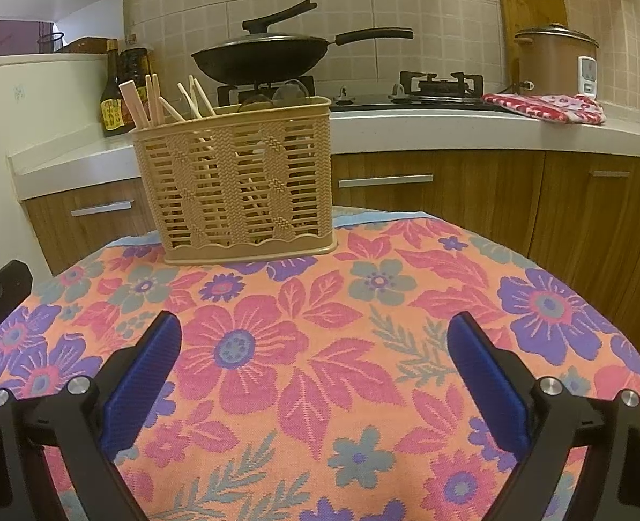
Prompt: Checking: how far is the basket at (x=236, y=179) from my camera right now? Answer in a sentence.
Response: Seen from the camera, the basket at (x=236, y=179) lies at a depth of 279 mm.

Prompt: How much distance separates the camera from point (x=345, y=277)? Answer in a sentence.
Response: The depth of point (x=345, y=277) is 294 mm.

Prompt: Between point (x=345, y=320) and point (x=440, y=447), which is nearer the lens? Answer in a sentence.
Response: Of point (x=345, y=320) and point (x=440, y=447), the one nearer the lens is point (x=440, y=447).

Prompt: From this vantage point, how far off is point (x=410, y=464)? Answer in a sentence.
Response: The distance from the camera to point (x=410, y=464) is 145 mm.

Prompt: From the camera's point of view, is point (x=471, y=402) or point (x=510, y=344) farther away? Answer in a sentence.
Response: Of the two, point (x=510, y=344) and point (x=471, y=402), the farther is point (x=510, y=344).

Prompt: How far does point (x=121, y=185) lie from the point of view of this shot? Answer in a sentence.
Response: The depth at point (x=121, y=185) is 459 mm.

